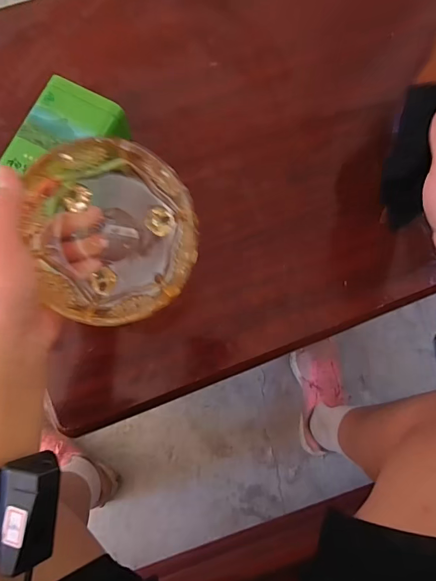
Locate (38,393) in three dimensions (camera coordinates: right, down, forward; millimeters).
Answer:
(-136, 78, 293)

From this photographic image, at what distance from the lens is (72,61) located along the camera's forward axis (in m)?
0.471

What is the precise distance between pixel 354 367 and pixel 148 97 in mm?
712

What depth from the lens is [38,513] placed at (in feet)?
0.817

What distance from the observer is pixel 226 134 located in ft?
1.533

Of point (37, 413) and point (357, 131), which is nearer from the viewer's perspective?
point (37, 413)

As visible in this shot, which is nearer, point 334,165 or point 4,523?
point 4,523

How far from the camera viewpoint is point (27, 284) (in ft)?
0.927

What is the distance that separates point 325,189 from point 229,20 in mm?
252

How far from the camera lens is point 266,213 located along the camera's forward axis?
1.485ft

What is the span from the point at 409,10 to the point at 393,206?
266mm

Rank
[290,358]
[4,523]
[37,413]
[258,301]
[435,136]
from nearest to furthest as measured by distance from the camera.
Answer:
[4,523]
[37,413]
[435,136]
[258,301]
[290,358]

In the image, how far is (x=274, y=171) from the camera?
46.0cm

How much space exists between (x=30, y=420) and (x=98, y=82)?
0.394 m

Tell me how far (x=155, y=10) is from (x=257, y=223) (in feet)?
1.000

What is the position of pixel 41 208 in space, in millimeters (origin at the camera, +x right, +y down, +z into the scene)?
(-148, -68, 324)

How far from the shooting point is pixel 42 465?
0.843ft

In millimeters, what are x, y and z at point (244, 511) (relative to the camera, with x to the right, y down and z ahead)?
(58, 480, 841)

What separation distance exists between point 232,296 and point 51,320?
0.203 meters

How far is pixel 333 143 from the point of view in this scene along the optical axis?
460 mm

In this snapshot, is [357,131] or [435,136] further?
[357,131]

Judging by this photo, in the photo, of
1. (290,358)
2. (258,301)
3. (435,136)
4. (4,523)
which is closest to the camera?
(4,523)

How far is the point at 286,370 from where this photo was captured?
2.895 feet
